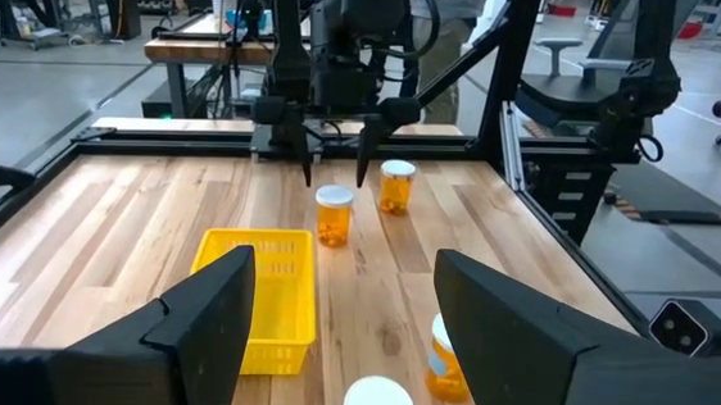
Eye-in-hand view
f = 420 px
Which is the farther of the round white cap at (377, 399) and the yellow basket at (282, 324) from the gripper's fingertips?
The yellow basket.
Relative to the round white cap at (377, 399), how far left/right, up/down and forward/back is the pill bottle at (334, 196), using the camera's directions?
1.7 centimetres left / 13.3 centimetres up / 22.4 centimetres forward.
